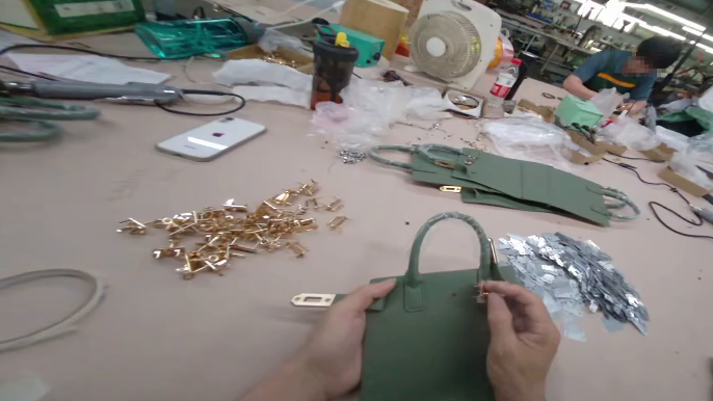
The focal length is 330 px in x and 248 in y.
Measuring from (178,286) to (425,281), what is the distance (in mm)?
259

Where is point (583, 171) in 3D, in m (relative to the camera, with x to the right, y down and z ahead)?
(0.603, -0.091, 0.754)

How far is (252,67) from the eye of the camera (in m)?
0.784

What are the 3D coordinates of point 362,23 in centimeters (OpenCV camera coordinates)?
(0.3, -77.3, 104.8)

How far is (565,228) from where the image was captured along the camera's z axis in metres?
0.571

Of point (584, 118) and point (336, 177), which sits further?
point (584, 118)

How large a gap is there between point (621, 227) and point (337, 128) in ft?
2.218

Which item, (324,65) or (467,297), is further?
(324,65)

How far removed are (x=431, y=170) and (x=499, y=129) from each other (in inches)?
13.56

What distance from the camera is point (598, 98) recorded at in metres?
0.907

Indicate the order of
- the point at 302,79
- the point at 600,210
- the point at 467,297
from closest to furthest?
the point at 467,297, the point at 600,210, the point at 302,79

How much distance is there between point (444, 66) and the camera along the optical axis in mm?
1031

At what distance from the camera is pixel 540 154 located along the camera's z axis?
2.529ft

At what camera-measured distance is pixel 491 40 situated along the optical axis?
2.871 ft

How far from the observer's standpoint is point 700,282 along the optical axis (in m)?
0.498

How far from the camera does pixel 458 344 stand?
1.241 feet

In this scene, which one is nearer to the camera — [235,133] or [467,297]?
[467,297]

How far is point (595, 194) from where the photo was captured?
2.099 feet

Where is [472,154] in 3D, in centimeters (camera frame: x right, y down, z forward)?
(25.0, -13.4, 70.1)

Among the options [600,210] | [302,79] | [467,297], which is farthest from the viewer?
[302,79]

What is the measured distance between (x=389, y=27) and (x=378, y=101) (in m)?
0.596

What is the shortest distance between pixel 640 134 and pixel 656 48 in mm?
743

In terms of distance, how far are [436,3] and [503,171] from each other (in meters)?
0.791
